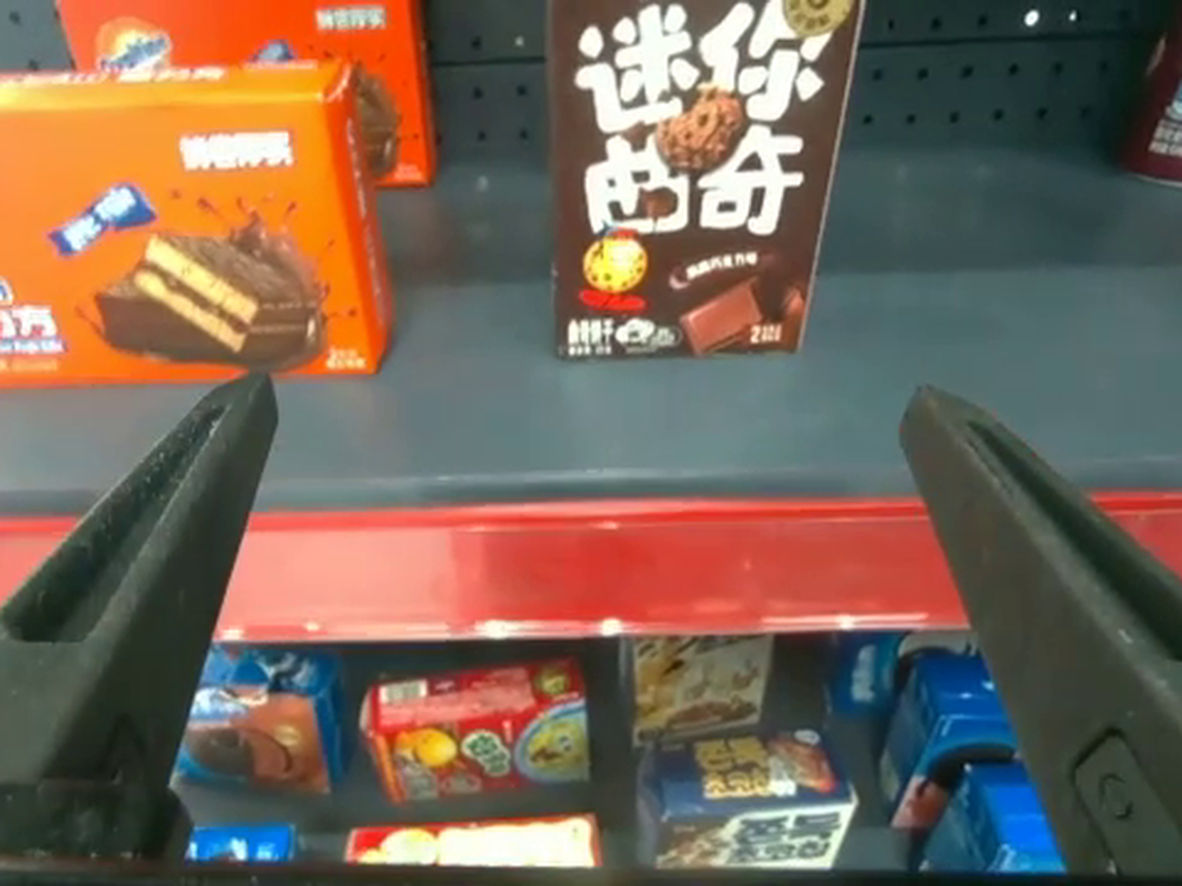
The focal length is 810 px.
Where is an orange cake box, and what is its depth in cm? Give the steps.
Location: (107, 225)
Opposite edges: (71, 74), (84, 382)
Apparent size = √((84 - 71)² + (382 - 74)²) = 308 px
Actual size ≈ 10.8 cm
Distance from the camera = focal length · actual size / apparent size = 810 · 10.8 / 308 = 28.4 cm
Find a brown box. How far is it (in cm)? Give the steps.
Location: (698, 82)
Opposite edges: (555, 179), (828, 179)
Apparent size = 828 - 555 = 273 px
Actual size ≈ 8.6 cm
Distance from the camera = focal length · actual size / apparent size = 810 · 8.6 / 273 = 25.5 cm
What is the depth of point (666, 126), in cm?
24.4
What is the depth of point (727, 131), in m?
0.244
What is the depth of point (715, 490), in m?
0.249
